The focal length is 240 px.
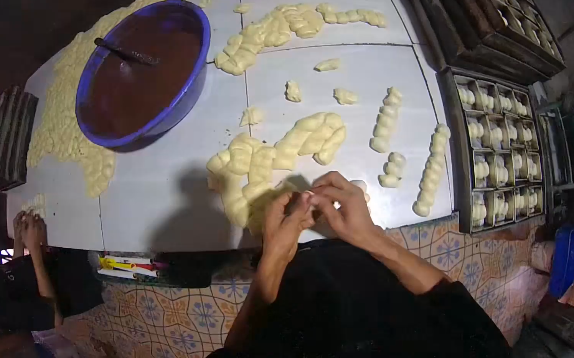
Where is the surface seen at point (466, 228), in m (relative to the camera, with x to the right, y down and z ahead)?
(0.464, 0.127, 0.468)

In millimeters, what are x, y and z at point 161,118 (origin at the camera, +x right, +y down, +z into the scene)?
(-243, -119, 401)

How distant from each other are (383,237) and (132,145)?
2.195ft

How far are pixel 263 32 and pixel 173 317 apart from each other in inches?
71.21

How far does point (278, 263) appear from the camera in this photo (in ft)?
1.137

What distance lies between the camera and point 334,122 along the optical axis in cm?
52.1

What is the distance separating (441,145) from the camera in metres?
0.509

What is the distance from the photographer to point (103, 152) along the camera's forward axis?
0.548 metres

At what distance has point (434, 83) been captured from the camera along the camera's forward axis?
0.536 metres

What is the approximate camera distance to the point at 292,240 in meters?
0.351

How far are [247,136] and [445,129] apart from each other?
50.9cm

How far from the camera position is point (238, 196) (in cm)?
51.9

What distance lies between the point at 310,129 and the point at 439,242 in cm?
140.2

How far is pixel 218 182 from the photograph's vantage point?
1.713ft

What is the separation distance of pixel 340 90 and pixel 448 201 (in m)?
0.398

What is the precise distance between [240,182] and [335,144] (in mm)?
229

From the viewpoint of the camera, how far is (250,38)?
55.1 centimetres

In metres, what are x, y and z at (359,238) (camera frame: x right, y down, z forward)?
(0.105, 0.086, 0.325)
